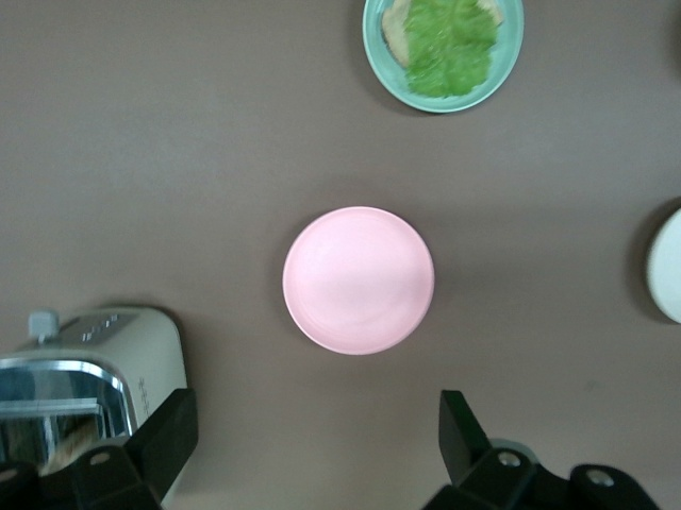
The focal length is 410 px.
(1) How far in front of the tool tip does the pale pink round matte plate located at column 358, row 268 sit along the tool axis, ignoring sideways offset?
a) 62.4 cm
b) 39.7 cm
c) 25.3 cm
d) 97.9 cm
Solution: b) 39.7 cm
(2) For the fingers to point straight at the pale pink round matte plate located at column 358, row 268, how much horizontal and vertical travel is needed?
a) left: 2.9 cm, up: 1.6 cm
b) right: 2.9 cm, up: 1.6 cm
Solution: b) right: 2.9 cm, up: 1.6 cm
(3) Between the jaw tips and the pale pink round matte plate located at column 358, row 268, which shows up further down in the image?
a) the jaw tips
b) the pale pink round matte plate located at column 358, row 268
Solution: a) the jaw tips
